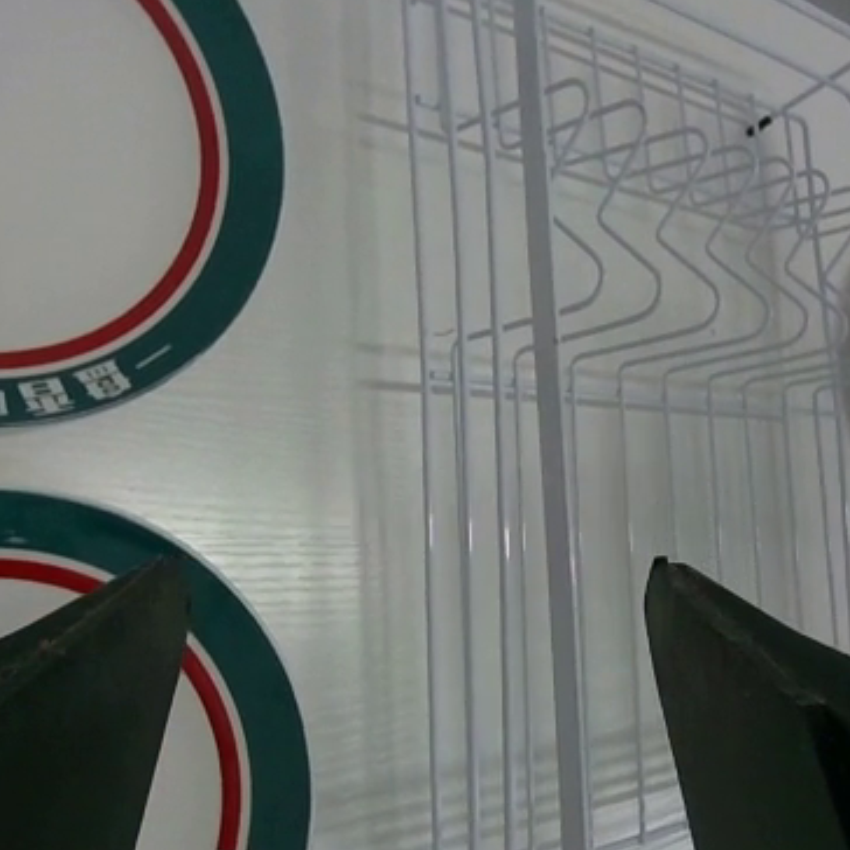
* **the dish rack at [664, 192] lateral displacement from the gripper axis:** 0.116 m to the right
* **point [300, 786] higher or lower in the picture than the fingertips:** lower
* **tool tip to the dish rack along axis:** 0.321 m
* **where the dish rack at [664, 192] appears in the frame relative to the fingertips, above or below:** above
